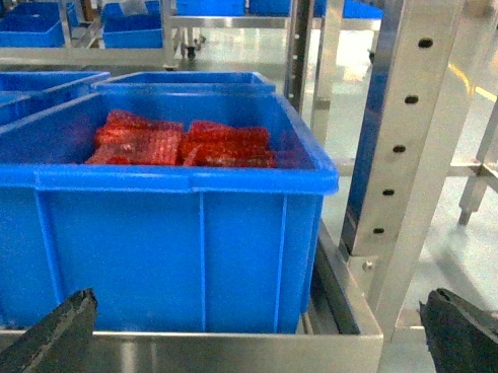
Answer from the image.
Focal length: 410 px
Looking down the gripper's axis, how far ahead of the tips is the rail at [223, 359]? Reply in plain English.
The forward offset of the rail at [223, 359] from the gripper's fingertips along the approach axis is 0.168m.
Find the gripper displacement, left-right and up-down in the camera view, that aligns it with the rail at [223, 359]. Reply in plain English.
The in-plane displacement between the gripper axis and the rail at [223, 359] amounts to 0.009m left and 0.227m down.
